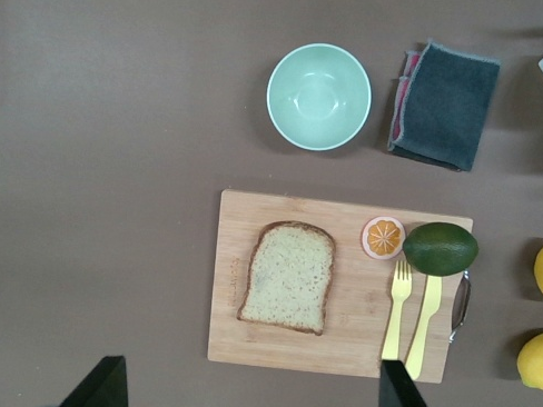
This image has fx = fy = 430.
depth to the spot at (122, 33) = 543 mm.
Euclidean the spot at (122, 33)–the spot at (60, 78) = 98 mm.
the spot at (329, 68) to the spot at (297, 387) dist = 435 mm.
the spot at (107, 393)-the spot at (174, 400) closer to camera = The spot at (107, 393).
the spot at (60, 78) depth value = 553 mm.
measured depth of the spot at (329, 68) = 513 mm.
